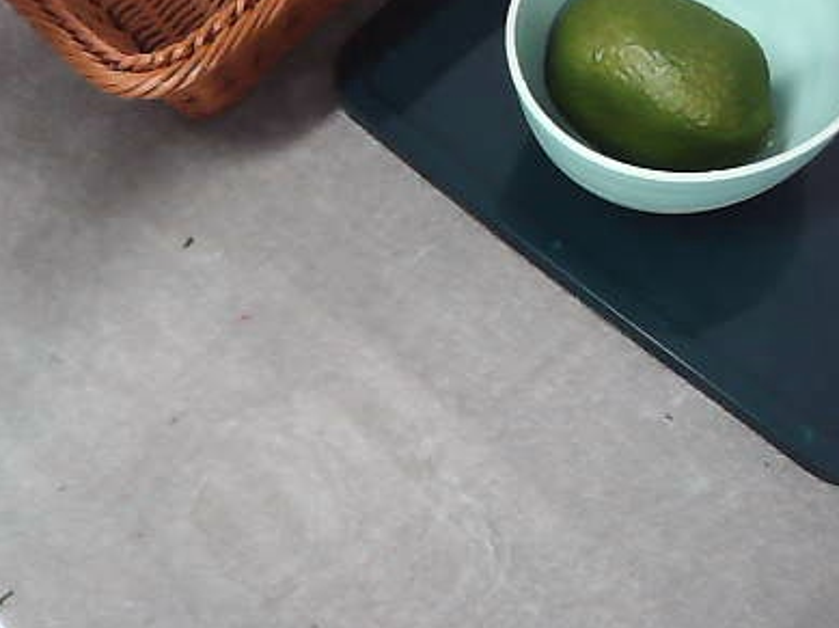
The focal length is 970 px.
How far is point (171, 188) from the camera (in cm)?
40.9
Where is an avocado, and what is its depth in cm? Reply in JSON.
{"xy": [661, 72], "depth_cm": 32.6}
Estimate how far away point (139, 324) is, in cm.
39.0
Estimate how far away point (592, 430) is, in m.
0.342
